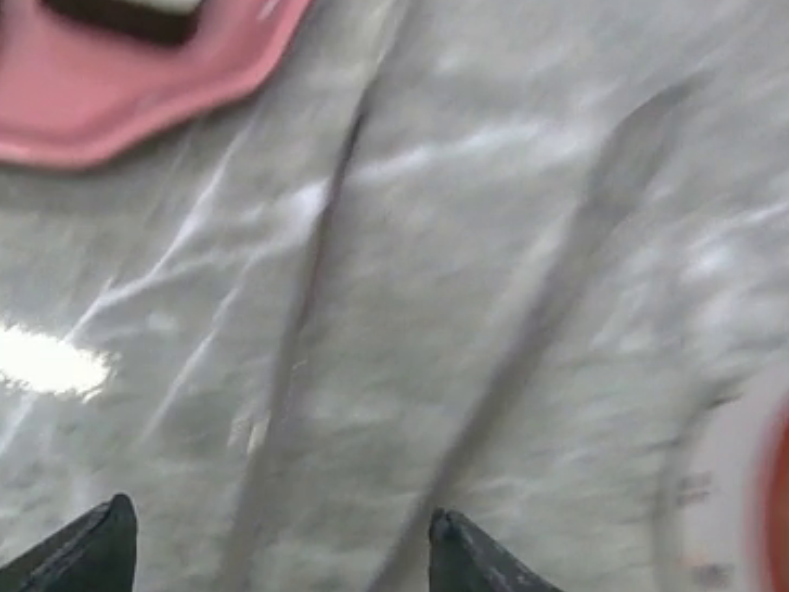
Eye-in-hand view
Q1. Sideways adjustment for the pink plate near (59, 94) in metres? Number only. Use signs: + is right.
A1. -0.061

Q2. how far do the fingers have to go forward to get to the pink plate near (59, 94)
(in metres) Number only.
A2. 0.122

